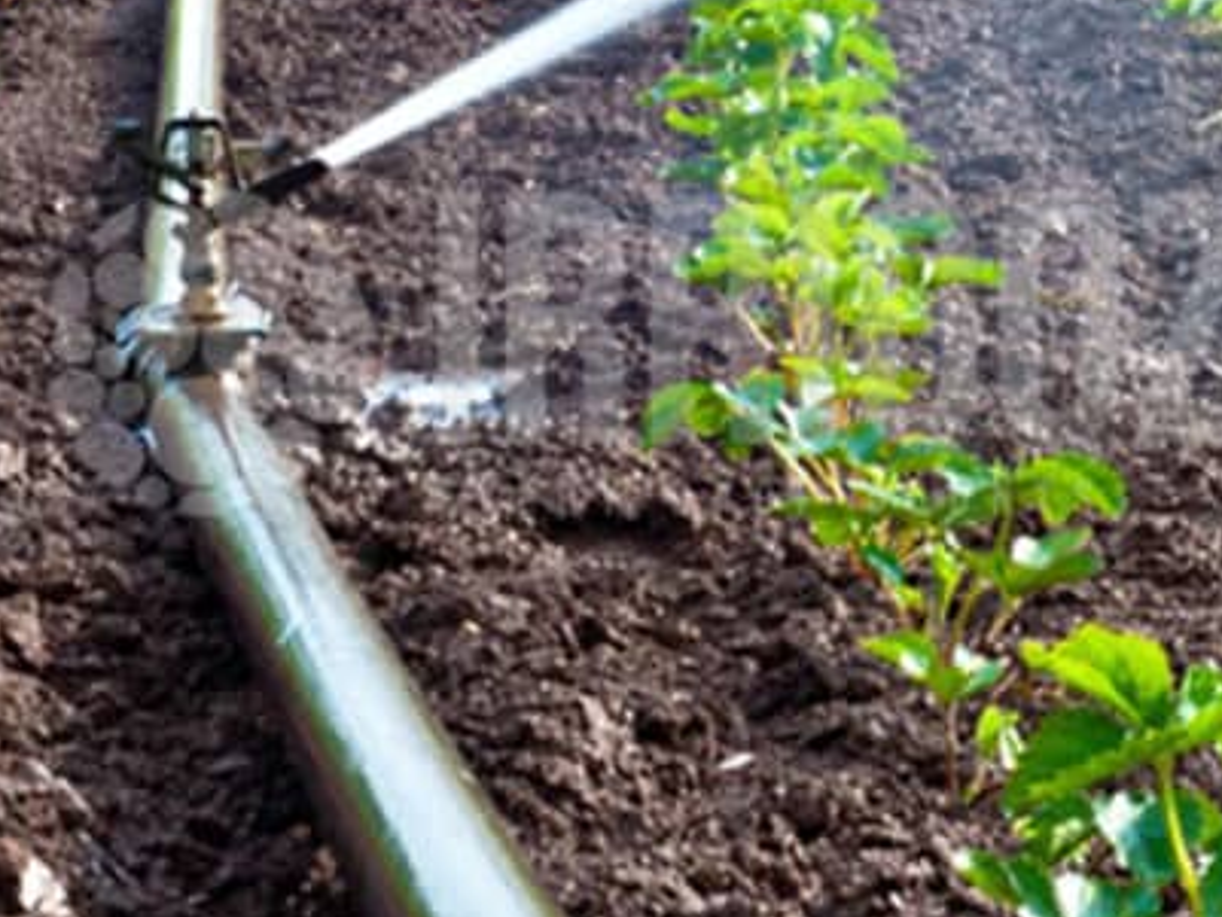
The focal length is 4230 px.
What's the span of the pipe joint near (193, 333) along its longest direction? Report lengths in cm. Return JSON. Answer: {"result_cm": 17}
Range to the pipe joint near (193, 333)? Report lengths in cm. Return JSON. Answer: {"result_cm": 471}
